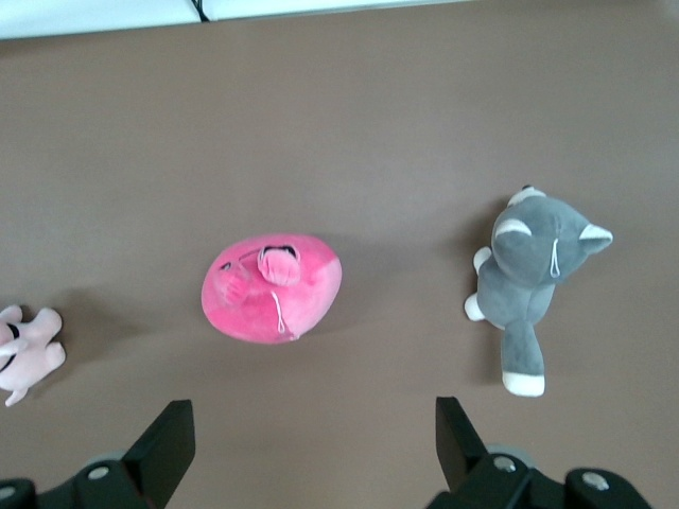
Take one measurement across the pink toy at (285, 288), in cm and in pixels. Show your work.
Actual size ≈ 17.5 cm
Endpoints: (203, 288), (337, 288)
Size in pixels = 337 - 203 = 134 px
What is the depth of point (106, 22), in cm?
60.8
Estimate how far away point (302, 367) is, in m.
0.647
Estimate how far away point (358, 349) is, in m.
0.646
